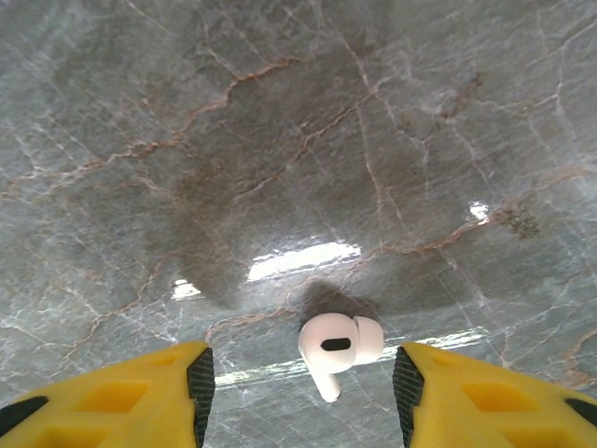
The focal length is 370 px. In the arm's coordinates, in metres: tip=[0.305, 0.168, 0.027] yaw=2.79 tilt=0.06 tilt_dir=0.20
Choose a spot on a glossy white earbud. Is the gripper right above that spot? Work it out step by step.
Glossy white earbud: pixel (338, 347)
Where the gripper would land: (304, 353)
Error right in the picture ≈ 0.009 m
Error up in the picture ≈ 0.002 m
Picture right, in the arm's axes = (cos(yaw), sin(yaw)) = (cos(2.79), sin(2.79)) = (-0.939, 0.344)
Picture up, in the arm's axes = (-sin(yaw), cos(yaw)) = (-0.344, -0.939)
Move = error right × picture right + error up × picture up = 0.009 × (-0.939, 0.344) + 0.002 × (-0.344, -0.939) = (-0.009, 0.001) m
Target = tip + move = (0.305, 0.168) + (-0.009, 0.001) = (0.296, 0.169) m
Length of the move = √((-0.009)² + 0.001²) = 0.009 m
Lined up (within 0.02 m)? 0.009 < 0.02, so yes
